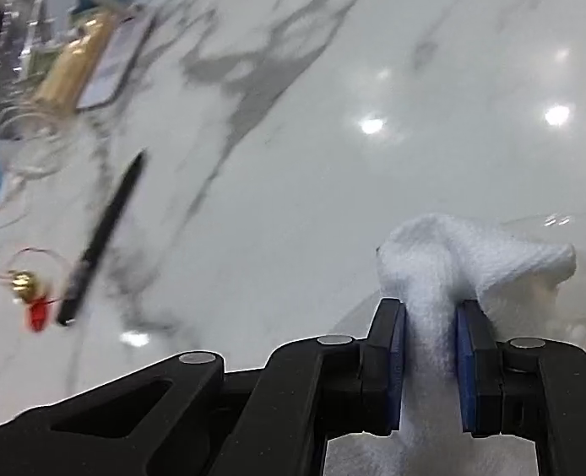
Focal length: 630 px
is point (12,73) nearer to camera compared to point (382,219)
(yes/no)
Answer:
no
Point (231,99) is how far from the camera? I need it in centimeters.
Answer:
41.5 cm
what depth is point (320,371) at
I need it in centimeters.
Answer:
9.2 cm
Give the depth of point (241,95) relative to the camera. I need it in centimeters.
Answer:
40.8 cm
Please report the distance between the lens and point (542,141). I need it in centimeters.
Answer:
25.3 cm
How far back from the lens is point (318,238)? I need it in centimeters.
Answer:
31.4 cm
